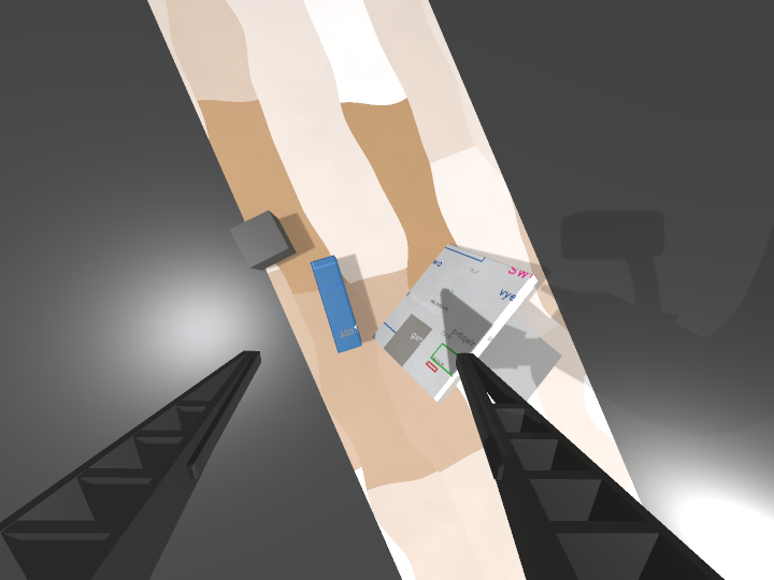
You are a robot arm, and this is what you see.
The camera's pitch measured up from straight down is 4 deg.
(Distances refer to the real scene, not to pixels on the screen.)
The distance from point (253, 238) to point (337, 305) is 79 mm.
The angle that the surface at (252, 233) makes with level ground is 0 deg.
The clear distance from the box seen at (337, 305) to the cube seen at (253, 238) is 18 mm.
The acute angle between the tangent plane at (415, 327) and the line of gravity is 32 deg.
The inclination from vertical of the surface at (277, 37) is 90 deg.
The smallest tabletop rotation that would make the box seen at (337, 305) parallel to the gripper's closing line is 72 deg.
